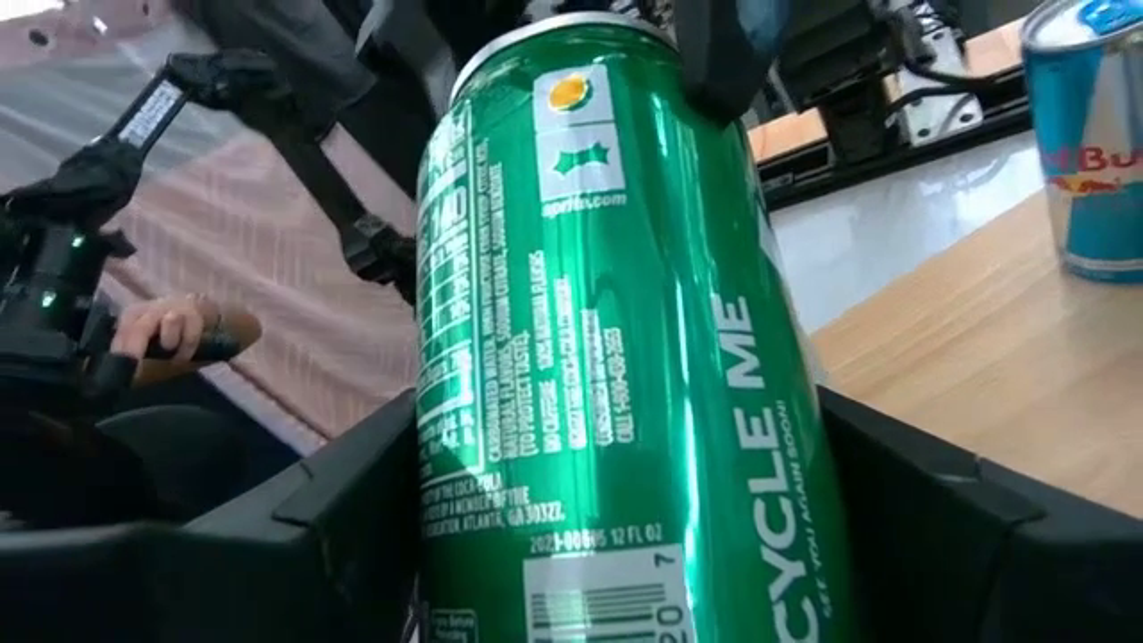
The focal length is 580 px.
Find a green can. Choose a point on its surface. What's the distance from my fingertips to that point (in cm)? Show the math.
Where the fingertips would meet: pixel (620, 418), depth ≈ 10.9 cm
Green can: pixel (633, 520), depth ≈ 6.6 cm
Ahead = object depth − fingertip depth = 6.6 − 10.9 = -4.3 cm
Right of the fingertips ≈ -0.3 cm
Down from the fingertips ≈ 0.5 cm
Total distance = √(ahead² + right² + down²) = √((-4.3)² + (-0.3)² + 0.5²) = 4.3 cm
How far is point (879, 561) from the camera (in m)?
0.08
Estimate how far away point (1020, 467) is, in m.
0.25
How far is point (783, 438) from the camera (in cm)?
7.5
